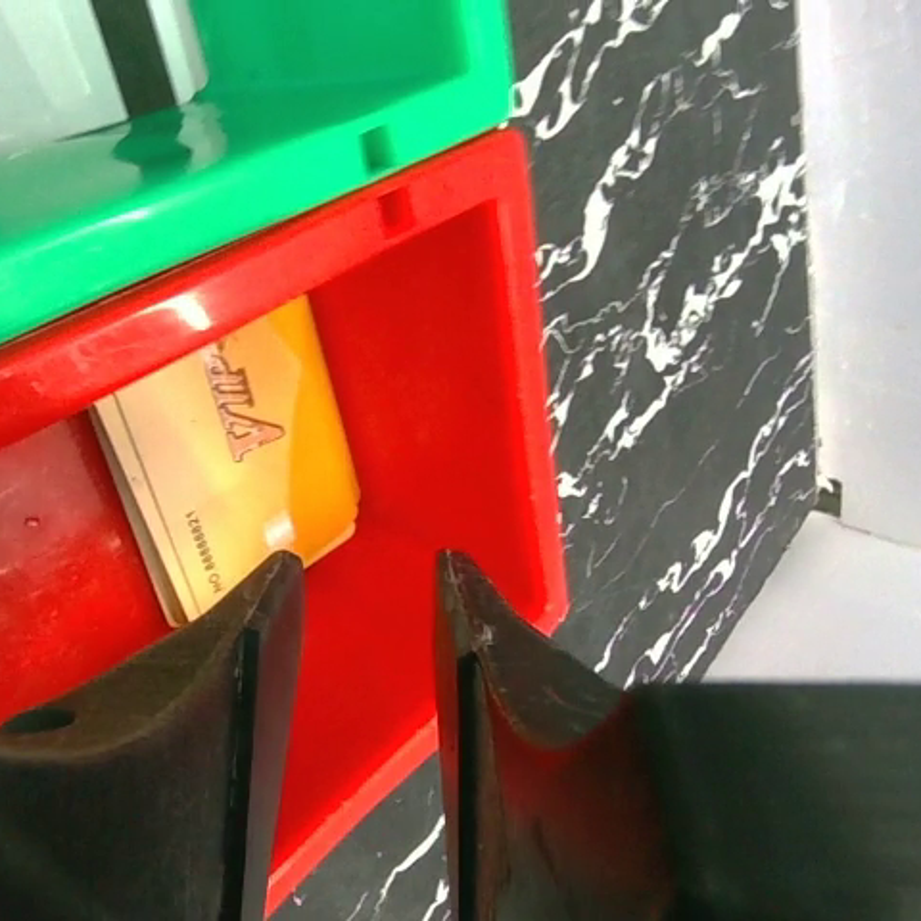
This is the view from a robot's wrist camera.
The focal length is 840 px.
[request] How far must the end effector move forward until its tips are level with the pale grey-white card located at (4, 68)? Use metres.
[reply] About 0.076 metres.
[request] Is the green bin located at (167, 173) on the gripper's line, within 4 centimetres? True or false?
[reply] False.
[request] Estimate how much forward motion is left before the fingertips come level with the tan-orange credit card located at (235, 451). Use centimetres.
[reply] Roughly 5.2 centimetres ahead of the tips.
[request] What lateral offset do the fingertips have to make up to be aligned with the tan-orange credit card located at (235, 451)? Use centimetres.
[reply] I'd say 3.3 centimetres left.
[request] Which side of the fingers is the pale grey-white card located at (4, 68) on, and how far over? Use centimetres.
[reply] It comes to 6.7 centimetres left.
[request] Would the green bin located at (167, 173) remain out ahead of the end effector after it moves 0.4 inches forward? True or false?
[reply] True.
